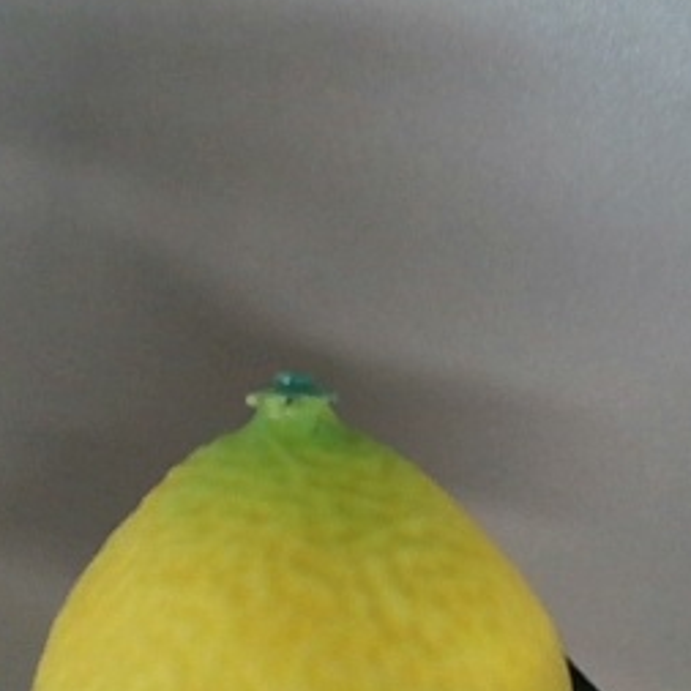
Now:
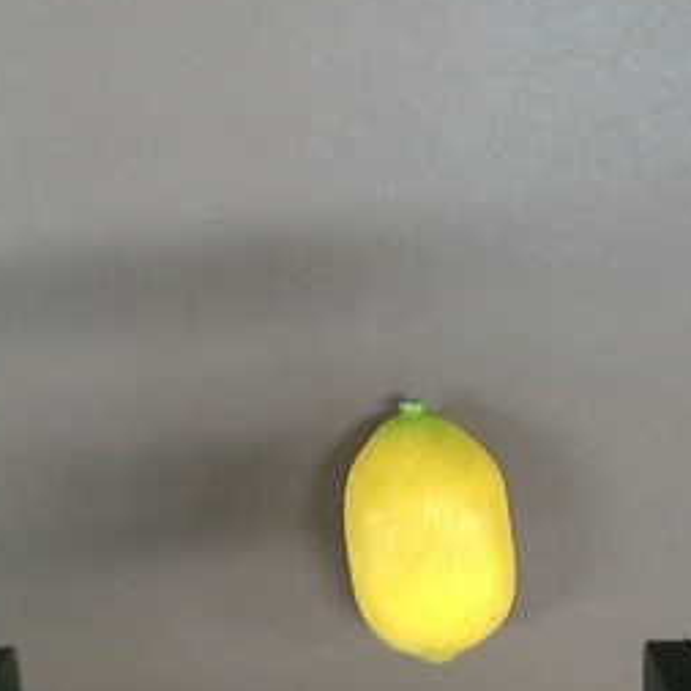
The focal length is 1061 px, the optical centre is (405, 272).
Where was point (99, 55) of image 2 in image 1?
out of view
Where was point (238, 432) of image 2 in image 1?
[235, 234]
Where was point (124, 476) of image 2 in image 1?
[20, 242]
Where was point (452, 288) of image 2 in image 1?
[679, 113]
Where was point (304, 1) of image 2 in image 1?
out of view
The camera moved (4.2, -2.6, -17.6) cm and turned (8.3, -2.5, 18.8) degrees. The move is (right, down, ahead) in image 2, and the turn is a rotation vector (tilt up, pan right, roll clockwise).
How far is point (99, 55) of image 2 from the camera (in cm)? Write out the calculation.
Same point in image 1: out of view, so can't triangulate
Depth ≈ 39.6 cm
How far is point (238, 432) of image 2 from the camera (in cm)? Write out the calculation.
Same point in image 1: (235, 234)
Lens distortion: small
Without the rotation = (235, 234) rotated by (-8.3, 2.5, -18.8) degrees = (302, 435)
Shift in x = 302 - 238 = 64 px
Pixels from centre = 302 - 405 = -103 px
Depth = (focal length * move right - pixels from centre * move ahead) / shift = (1061 * 4.2 - (-103) * (-17.6)) / 64 = (4456.2 - 1812.8) / 64 = 2643.4 / 64 = 41.3 cm
